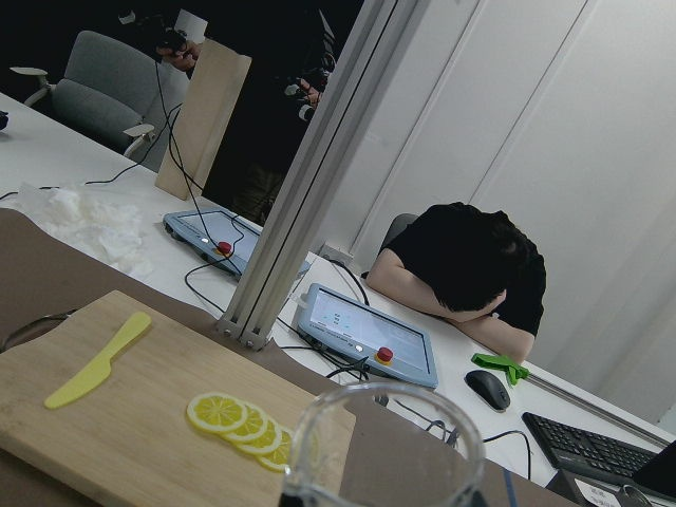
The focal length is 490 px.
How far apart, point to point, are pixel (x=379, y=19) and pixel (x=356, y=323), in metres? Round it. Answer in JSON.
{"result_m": 0.6}
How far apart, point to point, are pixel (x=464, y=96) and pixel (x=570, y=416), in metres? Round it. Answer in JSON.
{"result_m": 1.6}
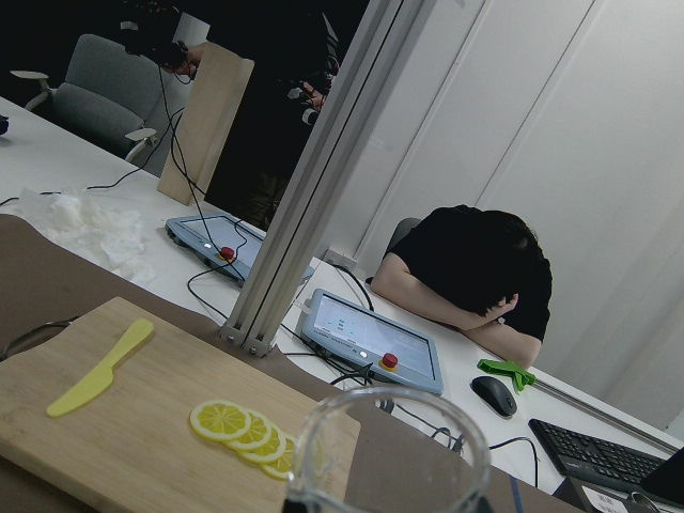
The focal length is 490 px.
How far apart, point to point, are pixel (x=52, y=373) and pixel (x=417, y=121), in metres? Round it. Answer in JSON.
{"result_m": 2.1}
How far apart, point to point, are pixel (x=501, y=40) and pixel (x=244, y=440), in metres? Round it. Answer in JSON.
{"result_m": 2.2}
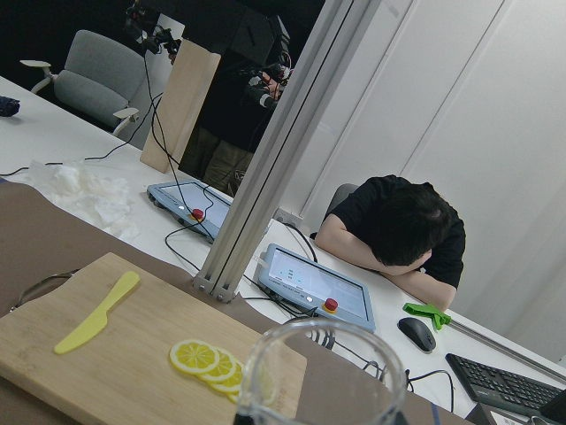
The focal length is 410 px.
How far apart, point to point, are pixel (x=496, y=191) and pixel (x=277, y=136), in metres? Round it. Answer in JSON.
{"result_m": 2.2}
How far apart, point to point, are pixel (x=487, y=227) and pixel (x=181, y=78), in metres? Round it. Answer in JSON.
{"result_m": 2.0}
